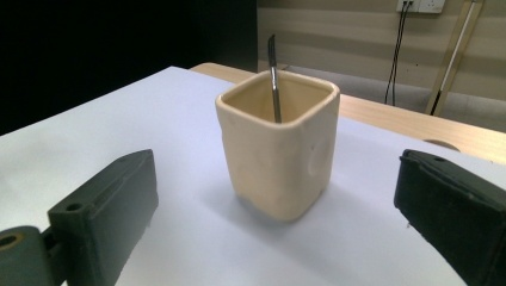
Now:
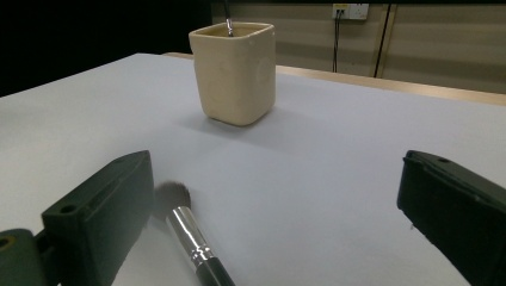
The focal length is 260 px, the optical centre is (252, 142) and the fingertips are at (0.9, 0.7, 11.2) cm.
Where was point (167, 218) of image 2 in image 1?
out of view
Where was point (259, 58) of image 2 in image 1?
[314, 142]
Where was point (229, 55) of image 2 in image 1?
[270, 145]
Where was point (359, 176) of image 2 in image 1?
out of view
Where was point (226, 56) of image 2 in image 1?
[265, 145]
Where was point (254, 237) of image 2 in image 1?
out of view
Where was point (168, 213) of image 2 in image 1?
out of view
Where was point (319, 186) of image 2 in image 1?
out of view
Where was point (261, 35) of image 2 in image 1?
[319, 114]
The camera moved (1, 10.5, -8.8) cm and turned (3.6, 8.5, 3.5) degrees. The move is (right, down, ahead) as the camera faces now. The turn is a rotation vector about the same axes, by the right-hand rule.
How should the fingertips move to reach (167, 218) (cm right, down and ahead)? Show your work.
In image 1: out of view, so can't triangulate
Depth by eye ~ 19.3 cm
Right of the camera = (x - centre x) * depth / focal length = (167 - 252) * 19.3 / 260 = -6.3 cm
Down from the camera = (y - centre y) * depth / focal length = (218 - 142) * 19.3 / 260 = 5.6 cm
From the fingertips = (right, down, depth) - fingertips = (-6.3, 5.6, 19.3) - (0.9, 0.7, 11.2) = (-7.2, 4.9, 8.1) cm
Between the fingers? no
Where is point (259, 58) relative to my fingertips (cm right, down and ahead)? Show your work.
In image 1: (314, 142)
Lens distortion: small
With the camera's turn undone = (314, 142) rotated by (-3.6, -8.5, -3.5) degrees = (275, 156)
Shift in y = 156 - 58 = 98 px
Pixels from centre = 156 - 142 = 14 px
Depth = (focal length * move down - pixels from centre * move ahead) / shift = (260 * 10.5 - 14 * (-8.8)) / 98 = (2730 - (-123.2)) / 98 = 2853.2 / 98 = 29.1 cm
Right of the camera = (x - centre x) * depth / focal length = (259 - 252) * 29.1 / 260 = 0.8 cm
Down from the camera = (y - centre y) * depth / focal length = (58 - 142) * 29.1 / 260 = -9.4 cm
From the fingertips = (right, down, depth) - fingertips = (0.8, -9.4, 29.1) - (0.9, 0.7, 11.2) = (-0.1, -10.1, 17.9) cm
Between the fingers? no
